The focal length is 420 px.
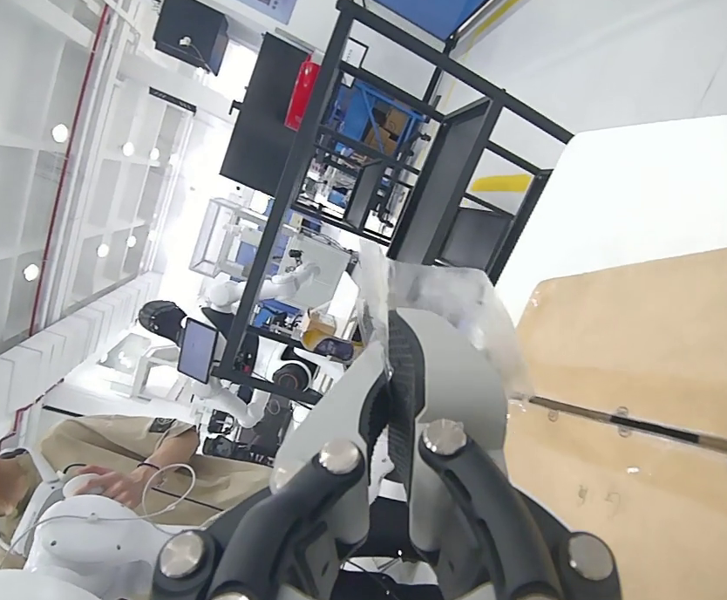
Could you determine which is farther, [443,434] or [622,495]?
[622,495]

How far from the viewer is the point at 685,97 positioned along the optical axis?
1.21 m

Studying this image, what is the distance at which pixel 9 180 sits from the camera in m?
4.22

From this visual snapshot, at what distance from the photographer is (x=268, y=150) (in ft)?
10.89

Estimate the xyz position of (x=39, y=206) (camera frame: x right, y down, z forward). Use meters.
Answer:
(-3.387, -0.949, 4.659)

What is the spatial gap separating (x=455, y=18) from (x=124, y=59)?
3419mm

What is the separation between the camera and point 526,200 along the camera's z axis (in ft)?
4.06

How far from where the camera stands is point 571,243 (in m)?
0.63

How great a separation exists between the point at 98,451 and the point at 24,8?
4.60m

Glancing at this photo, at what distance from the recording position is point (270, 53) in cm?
311.3

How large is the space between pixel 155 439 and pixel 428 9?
3.95 m

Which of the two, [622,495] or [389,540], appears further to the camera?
[389,540]

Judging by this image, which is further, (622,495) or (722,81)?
(722,81)

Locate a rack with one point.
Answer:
[437,183]

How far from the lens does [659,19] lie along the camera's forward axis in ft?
4.80

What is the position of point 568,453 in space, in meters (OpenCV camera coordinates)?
(0.149, 0.116, 0.285)

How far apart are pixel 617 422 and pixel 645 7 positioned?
2085 mm

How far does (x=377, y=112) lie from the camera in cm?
381.4
